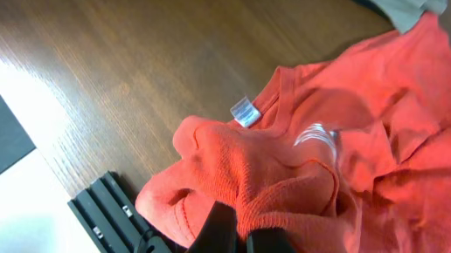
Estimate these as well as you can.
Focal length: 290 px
The distance between the lens and the small white neck tag seen at <246, 113> is sixteen inches.
